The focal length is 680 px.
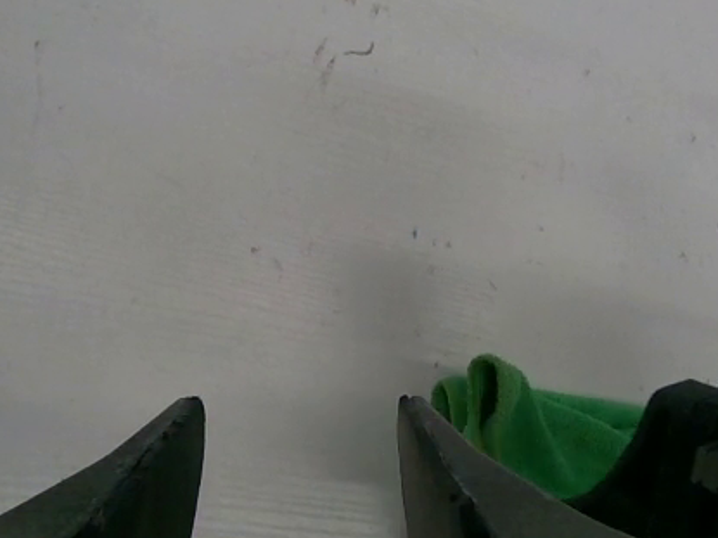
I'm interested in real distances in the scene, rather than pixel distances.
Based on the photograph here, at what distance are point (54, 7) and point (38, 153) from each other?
63mm

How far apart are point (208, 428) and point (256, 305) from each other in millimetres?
57

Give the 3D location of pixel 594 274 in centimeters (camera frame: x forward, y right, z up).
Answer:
(35.4, 12.2, -0.3)

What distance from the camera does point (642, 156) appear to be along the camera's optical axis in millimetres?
371

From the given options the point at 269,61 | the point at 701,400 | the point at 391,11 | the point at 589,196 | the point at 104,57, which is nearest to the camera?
the point at 701,400

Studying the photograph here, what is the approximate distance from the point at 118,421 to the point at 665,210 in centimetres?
30.0

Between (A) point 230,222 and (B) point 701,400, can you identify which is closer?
(B) point 701,400

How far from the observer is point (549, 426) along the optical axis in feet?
1.001

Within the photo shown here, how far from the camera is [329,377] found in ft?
0.996

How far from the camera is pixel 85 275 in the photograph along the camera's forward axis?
0.276 meters

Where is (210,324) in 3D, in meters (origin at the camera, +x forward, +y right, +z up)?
(0.290, -0.064, -0.024)

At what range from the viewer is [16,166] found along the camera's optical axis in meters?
0.272

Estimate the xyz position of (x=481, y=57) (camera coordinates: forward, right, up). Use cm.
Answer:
(34.6, 6.2, 10.6)

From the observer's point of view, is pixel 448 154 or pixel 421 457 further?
pixel 448 154

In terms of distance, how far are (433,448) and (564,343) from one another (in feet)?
0.833

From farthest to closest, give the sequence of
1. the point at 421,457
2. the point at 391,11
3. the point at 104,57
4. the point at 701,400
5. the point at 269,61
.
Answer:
the point at 391,11 → the point at 269,61 → the point at 104,57 → the point at 701,400 → the point at 421,457

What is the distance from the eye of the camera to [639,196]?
36.8 centimetres

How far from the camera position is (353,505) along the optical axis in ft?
0.988

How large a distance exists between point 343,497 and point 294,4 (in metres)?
0.228

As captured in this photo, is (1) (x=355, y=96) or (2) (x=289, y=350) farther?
(1) (x=355, y=96)

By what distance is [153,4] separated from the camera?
0.973 feet

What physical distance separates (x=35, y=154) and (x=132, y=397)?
10.8 cm

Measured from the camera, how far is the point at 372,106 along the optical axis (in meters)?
0.324
